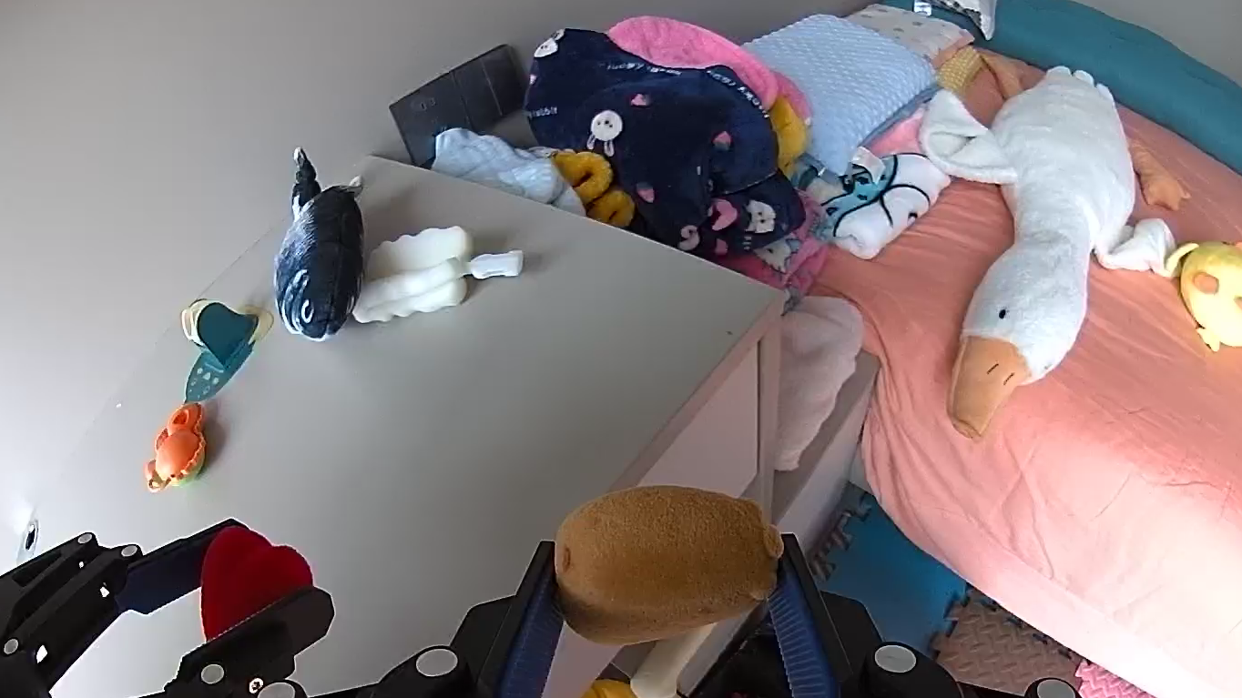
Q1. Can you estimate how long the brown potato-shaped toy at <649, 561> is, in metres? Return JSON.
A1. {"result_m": 0.042}

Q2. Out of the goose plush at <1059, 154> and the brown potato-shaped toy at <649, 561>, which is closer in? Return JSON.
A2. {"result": "brown potato-shaped toy"}

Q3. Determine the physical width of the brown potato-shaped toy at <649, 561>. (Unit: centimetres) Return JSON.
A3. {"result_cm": 2.8}

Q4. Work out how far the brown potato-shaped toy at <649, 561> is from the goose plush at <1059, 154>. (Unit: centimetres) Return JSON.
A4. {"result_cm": 86.2}

